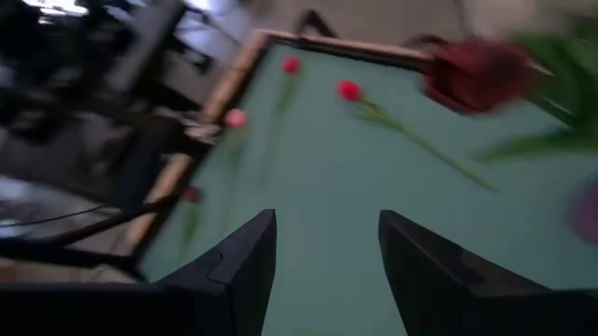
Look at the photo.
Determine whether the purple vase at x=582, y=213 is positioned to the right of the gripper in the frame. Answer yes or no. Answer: yes
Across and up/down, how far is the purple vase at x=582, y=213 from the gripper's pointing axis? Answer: right by 292 mm; down by 102 mm
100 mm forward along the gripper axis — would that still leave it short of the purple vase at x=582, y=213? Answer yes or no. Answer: yes
